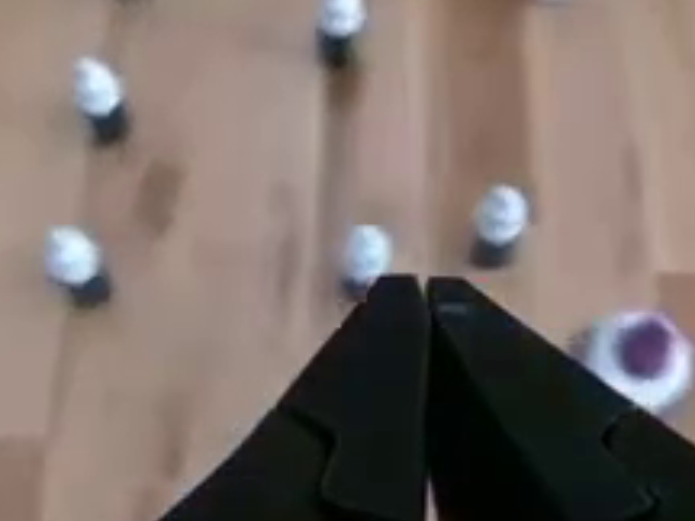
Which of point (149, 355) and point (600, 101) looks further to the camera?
point (600, 101)

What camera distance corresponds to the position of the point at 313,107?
433 millimetres

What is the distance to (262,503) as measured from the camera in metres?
0.063

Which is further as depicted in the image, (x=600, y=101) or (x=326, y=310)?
(x=600, y=101)

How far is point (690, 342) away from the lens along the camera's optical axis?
39.6 centimetres

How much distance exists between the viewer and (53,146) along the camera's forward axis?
42.2 centimetres

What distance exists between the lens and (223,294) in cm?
39.9

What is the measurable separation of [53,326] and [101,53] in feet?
0.409

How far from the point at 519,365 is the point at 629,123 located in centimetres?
37.2

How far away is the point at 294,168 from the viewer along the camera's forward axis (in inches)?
16.58

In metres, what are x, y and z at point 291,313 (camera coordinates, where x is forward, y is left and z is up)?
(0.396, 0.021, -0.019)

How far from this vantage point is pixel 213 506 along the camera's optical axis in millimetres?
63

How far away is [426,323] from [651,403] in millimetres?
214

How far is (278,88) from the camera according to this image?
0.437 m

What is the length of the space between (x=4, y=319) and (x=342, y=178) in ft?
0.462

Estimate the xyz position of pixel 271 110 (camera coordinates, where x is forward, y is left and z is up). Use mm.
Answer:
(432, 32, 63)

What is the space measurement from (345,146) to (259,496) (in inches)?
14.44

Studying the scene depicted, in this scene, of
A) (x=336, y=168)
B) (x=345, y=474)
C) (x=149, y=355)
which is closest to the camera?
(x=345, y=474)

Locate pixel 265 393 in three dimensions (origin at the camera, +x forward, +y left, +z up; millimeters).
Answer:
(384, 30, -47)

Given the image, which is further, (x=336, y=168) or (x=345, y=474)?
(x=336, y=168)

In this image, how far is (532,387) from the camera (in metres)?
0.079

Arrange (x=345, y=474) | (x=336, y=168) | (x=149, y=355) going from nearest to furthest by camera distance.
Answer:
(x=345, y=474) < (x=149, y=355) < (x=336, y=168)
